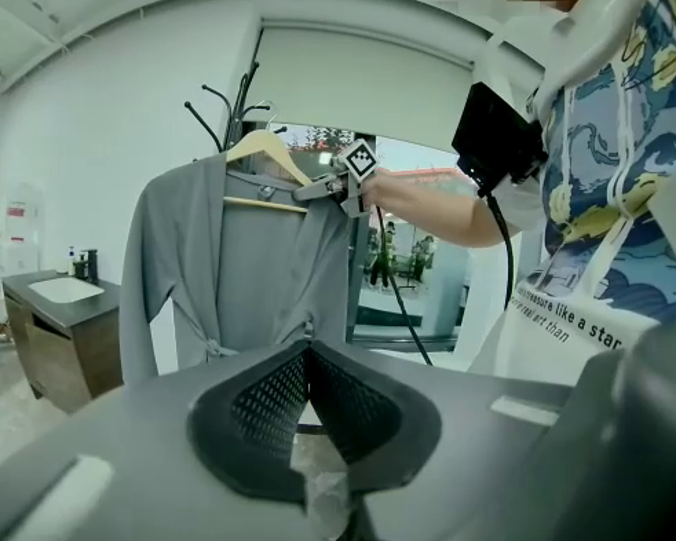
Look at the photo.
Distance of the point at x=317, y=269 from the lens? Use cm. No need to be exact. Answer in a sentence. The distance from the camera to the point at x=317, y=269 is 48 cm.
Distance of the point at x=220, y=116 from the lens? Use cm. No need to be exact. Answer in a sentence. The distance from the camera to the point at x=220, y=116 is 73 cm.
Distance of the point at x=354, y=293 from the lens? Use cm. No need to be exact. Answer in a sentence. The distance from the camera to the point at x=354, y=293 is 118 cm.
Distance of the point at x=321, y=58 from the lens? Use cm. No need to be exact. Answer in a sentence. The distance from the camera to the point at x=321, y=58 is 89 cm.
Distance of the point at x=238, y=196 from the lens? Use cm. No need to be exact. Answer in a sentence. The distance from the camera to the point at x=238, y=196 is 39 cm.
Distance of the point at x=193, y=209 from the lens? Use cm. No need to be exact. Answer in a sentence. The distance from the camera to the point at x=193, y=209 is 34 cm.
